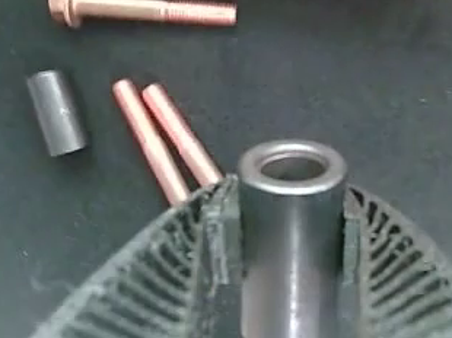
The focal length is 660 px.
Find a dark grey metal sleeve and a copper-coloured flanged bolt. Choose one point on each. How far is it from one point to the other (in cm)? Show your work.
Dark grey metal sleeve: pixel (283, 283), depth ≈ 12.1 cm
Copper-coloured flanged bolt: pixel (72, 5), depth ≈ 28.1 cm
Gap in the image plane ≈ 11.9 cm
Depth gap = 28.1 - 12.1 = 16.0 cm
Distance = sqrt(gap in the image plane^2 + depth gap^2) = sqrt(11.9^2 + 16.0^2) = 19.9 cm
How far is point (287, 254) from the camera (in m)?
0.119
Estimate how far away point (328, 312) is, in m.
0.128
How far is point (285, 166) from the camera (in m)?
0.130
